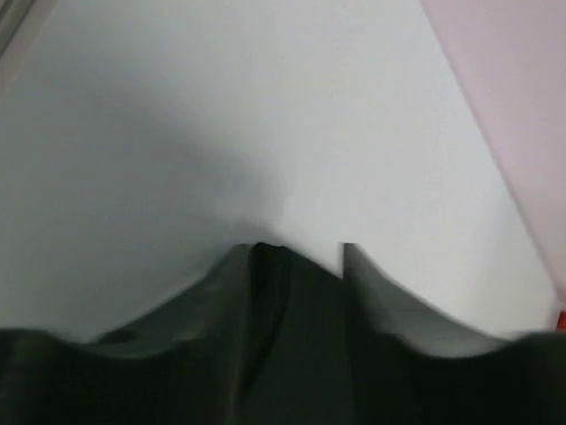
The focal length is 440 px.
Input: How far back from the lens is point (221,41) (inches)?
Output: 4.9 inches
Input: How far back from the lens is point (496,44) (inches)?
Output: 8.6 inches
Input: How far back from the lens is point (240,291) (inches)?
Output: 4.7 inches
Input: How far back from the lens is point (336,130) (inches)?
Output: 6.7 inches
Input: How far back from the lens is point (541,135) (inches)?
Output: 11.2 inches
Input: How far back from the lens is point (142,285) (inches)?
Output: 4.9 inches
